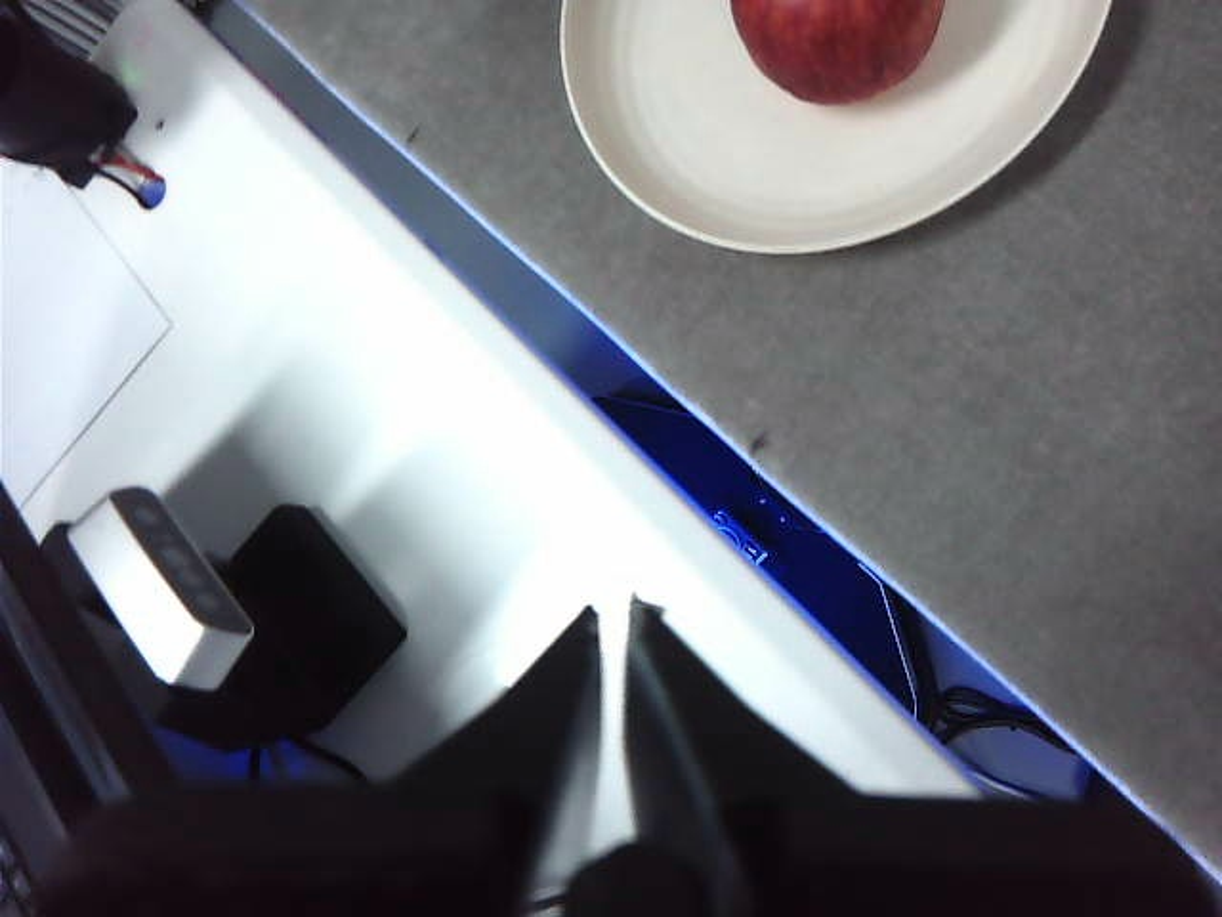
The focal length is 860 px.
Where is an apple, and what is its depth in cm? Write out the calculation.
Pixel: (833, 52)
Opposite edges: (749, 52), (927, 52)
Apparent size = 927 - 749 = 178 px
Physical size: about 6.0 cm
Depth = focal length * physical size / apparent size = 860 * 6.0 / 178 = 29.0 cm
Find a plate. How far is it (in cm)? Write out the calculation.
Pixel: (745, 167)
Opposite edges: (579, 127), (1041, 127)
Apparent size = 1041 - 579 = 462 px
Physical size: about 17.2 cm
Depth = focal length * physical size / apparent size = 860 * 17.2 / 462 = 32.0 cm
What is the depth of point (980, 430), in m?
0.304
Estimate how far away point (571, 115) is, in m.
0.371
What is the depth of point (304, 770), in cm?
38.5
